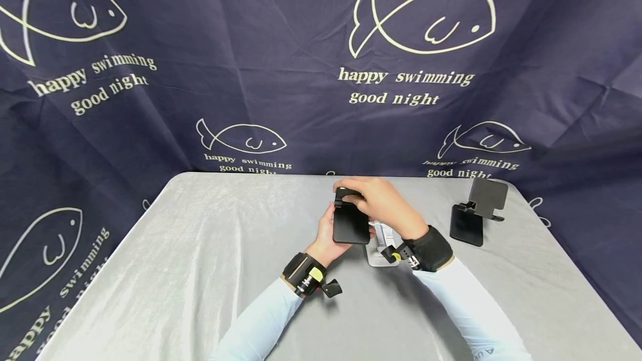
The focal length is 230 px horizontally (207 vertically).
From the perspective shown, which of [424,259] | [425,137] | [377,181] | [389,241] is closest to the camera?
[424,259]

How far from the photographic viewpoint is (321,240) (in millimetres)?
440

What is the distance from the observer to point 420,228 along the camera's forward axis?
14.07 inches

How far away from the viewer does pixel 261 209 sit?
2.011ft

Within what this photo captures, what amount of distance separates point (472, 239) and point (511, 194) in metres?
0.232

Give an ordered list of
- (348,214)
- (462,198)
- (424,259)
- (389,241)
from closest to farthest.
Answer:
(424,259) → (348,214) → (389,241) → (462,198)

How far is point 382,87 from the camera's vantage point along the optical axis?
466mm

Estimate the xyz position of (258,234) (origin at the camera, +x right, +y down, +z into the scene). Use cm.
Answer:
(-15.9, 14.5, 56.1)

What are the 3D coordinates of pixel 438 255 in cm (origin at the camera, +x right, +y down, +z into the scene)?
(16.3, 12.0, 33.4)

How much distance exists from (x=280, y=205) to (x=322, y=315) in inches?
11.93

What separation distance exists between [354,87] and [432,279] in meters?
0.402

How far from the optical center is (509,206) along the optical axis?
0.625 metres

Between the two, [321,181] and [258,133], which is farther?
[321,181]

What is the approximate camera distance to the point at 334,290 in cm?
38.2

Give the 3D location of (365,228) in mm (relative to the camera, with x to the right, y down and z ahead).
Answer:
(79, 105, 455)

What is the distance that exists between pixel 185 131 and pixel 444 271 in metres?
0.674

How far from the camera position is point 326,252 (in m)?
0.434

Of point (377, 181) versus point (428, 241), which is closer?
point (428, 241)

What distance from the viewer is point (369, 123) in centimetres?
52.7

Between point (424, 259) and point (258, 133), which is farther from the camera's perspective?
point (258, 133)

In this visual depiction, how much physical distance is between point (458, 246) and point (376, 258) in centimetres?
20.2

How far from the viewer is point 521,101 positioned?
53.1cm

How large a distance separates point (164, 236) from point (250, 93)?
41.1 cm
